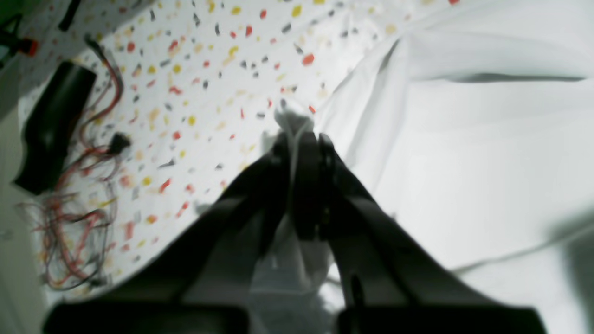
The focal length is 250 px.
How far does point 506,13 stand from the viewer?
21.0cm

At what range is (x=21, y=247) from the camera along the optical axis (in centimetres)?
36.8

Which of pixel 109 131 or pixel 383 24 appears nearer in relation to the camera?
pixel 383 24

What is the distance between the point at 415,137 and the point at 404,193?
0.05 meters

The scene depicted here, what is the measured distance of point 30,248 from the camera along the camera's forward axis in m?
0.36

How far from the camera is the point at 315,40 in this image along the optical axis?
25.9cm

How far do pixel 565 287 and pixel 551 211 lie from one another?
0.06 metres

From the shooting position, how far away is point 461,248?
0.654 feet

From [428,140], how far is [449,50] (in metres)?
0.08

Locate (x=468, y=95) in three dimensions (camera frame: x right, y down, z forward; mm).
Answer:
(143, -64, 214)

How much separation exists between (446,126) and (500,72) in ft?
0.21

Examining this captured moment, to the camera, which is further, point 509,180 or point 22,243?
point 22,243

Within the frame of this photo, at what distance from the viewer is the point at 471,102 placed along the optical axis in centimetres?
21.3

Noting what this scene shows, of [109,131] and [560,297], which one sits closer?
[560,297]

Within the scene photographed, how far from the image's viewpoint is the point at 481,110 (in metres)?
0.21

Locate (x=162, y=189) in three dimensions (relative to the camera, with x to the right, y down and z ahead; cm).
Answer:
(-16.8, 2.3, 30.2)

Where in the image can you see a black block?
[55,125]

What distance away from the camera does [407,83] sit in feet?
0.72
